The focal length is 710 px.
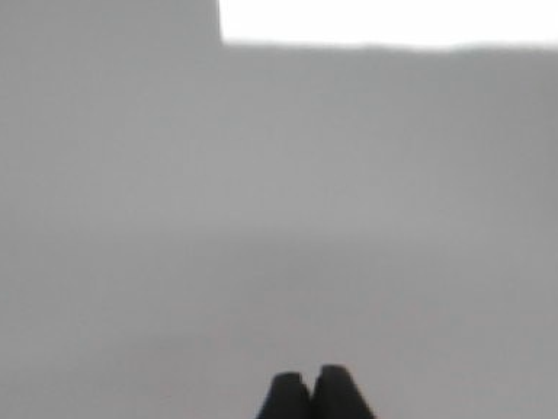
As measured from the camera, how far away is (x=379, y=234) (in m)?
0.20

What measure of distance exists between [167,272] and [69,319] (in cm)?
3.1

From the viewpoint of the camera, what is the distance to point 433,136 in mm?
206

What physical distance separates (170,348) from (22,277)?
0.05m

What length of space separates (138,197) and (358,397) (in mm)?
125

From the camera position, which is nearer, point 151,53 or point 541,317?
point 541,317

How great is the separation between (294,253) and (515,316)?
0.07 m

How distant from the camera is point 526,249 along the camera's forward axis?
198mm

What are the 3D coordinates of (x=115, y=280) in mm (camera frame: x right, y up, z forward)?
(-47, -20, 207)

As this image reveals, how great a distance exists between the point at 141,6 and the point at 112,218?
0.214ft

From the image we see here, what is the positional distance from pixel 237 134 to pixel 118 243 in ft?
0.15

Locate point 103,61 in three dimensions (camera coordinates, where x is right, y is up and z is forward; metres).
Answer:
(-0.052, 0.044, 0.219)

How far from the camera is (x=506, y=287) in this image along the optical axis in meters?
0.20

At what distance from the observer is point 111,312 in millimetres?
205

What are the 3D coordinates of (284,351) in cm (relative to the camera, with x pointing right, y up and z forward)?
(0.1, -4.0, 20.0)

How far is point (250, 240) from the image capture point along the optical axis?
20.6cm

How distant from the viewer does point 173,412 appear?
0.650ft

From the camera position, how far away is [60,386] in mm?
202

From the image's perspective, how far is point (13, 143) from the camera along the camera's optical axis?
21.7 cm
